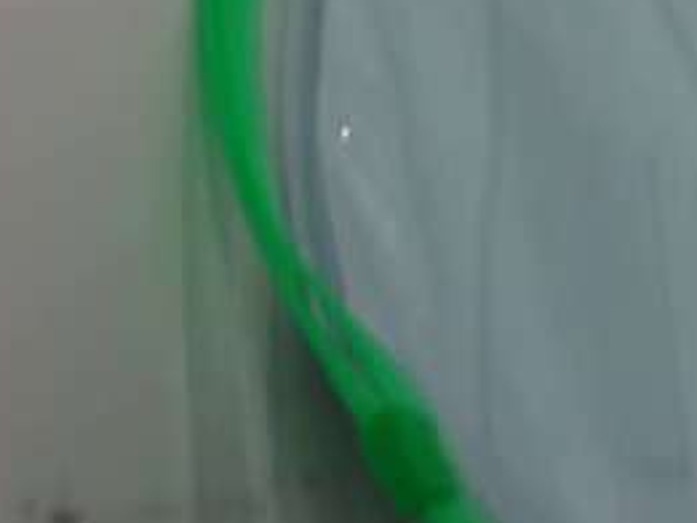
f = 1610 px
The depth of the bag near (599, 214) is 31 cm.
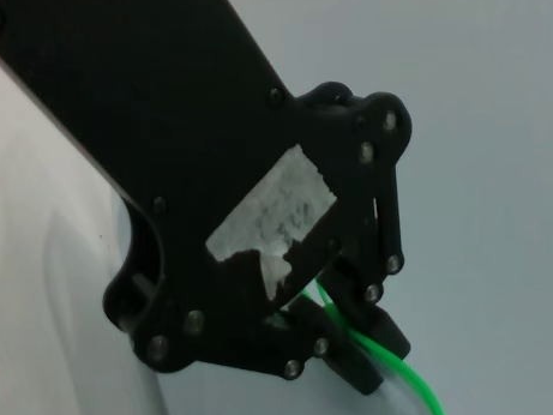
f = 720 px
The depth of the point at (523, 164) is 40 cm.
